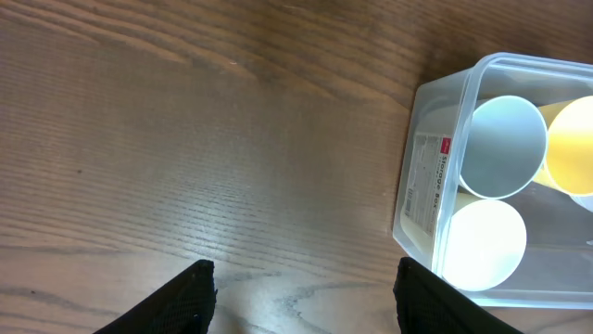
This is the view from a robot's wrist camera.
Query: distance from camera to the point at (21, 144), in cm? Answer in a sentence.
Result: The distance between the lens and the point at (21, 144) is 25.5cm.
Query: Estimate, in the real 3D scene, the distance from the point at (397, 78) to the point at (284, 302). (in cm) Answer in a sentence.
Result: The 3D distance between the point at (397, 78) and the point at (284, 302) comes to 25.4cm.
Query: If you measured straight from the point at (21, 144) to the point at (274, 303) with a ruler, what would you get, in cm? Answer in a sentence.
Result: The Euclidean distance from the point at (21, 144) to the point at (274, 303) measures 27.3cm.
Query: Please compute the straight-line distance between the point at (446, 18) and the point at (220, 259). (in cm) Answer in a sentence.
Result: distance from the point at (446, 18) to the point at (220, 259) is roughly 32.3cm
